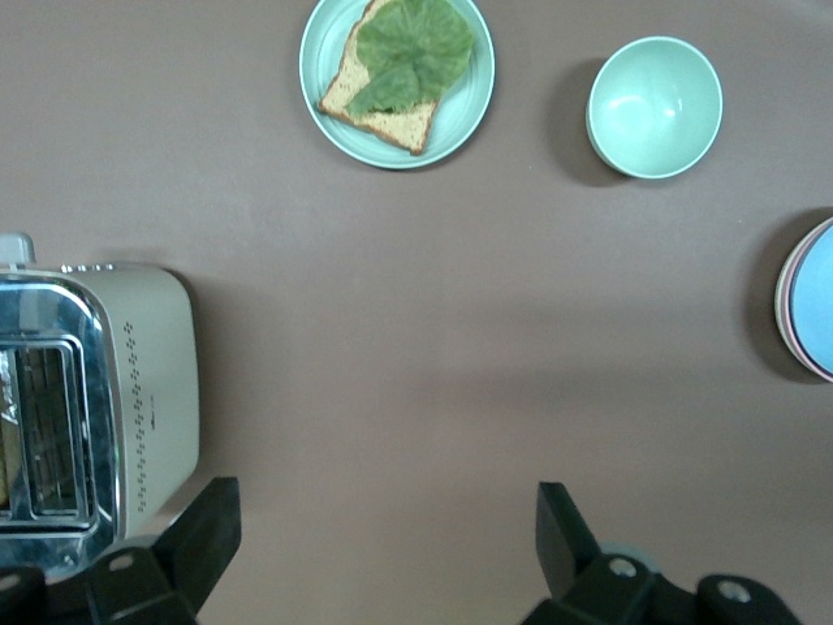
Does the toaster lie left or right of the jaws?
Left.
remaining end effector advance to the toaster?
Roughly 0.222 metres.
